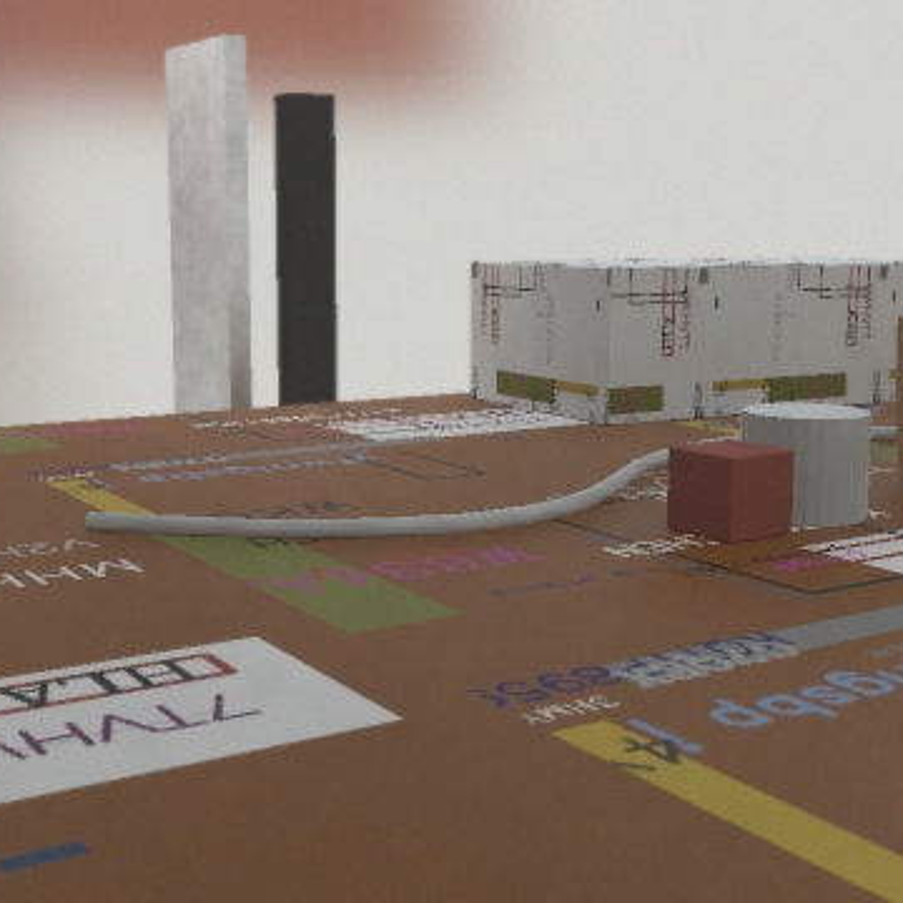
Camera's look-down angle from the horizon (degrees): 9
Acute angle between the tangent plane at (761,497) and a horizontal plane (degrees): 90
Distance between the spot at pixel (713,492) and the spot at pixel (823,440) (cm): 4
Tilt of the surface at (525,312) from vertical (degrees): 0
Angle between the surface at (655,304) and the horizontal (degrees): 90
